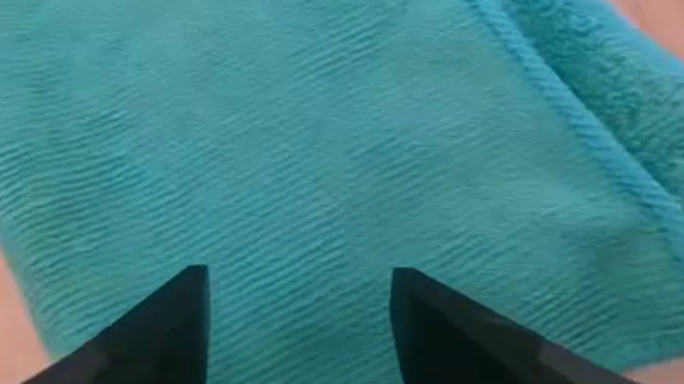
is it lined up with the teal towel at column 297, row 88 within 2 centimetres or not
No.
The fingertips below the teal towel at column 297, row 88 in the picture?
Yes.
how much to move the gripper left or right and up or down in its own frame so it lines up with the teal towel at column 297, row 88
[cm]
Go 0.2 centimetres left and 3.4 centimetres up.
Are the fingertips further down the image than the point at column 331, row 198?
Yes.
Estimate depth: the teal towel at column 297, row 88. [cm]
That's 13.3 centimetres.
